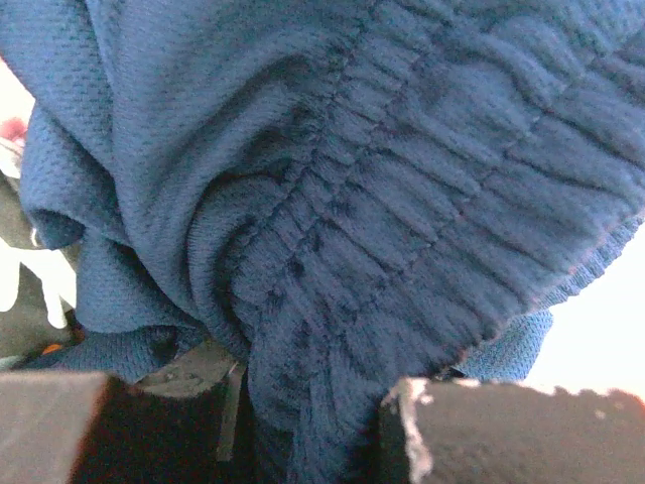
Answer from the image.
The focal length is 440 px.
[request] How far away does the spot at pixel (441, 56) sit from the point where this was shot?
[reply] That's 7.0 cm.
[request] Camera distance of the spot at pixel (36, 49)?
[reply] About 8.7 cm.
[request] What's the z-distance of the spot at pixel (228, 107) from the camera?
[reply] Close to 8.0 cm.
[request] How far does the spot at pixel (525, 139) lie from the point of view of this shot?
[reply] That's 6.5 cm.
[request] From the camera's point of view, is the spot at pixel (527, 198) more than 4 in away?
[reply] No
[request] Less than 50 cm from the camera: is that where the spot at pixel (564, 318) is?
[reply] Yes
